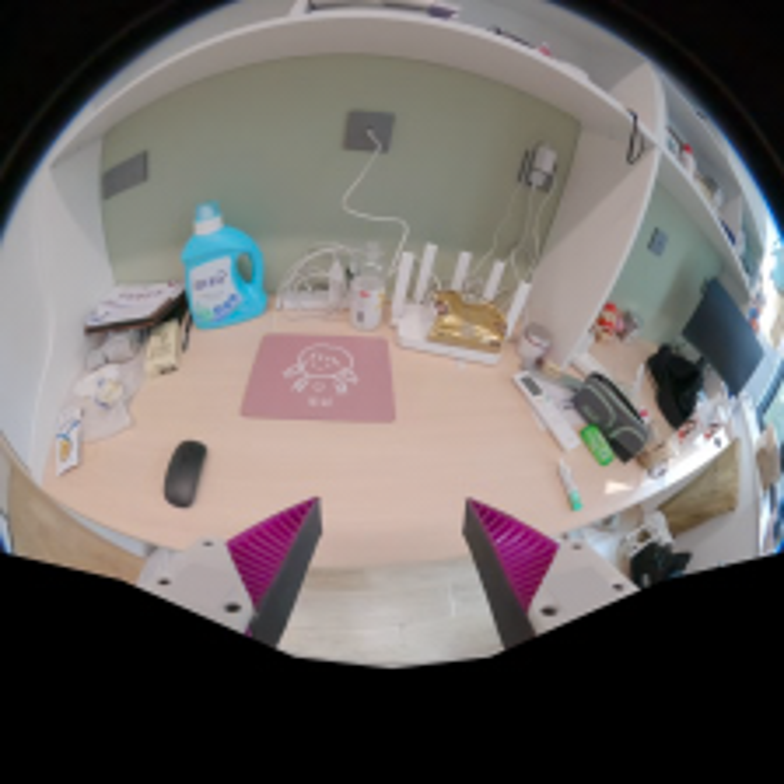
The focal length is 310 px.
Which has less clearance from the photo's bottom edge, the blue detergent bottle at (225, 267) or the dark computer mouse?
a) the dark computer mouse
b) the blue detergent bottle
a
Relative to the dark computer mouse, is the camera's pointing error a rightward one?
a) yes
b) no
a
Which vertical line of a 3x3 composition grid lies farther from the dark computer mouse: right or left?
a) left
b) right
b
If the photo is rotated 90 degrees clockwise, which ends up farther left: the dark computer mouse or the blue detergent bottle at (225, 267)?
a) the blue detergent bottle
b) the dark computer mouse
b
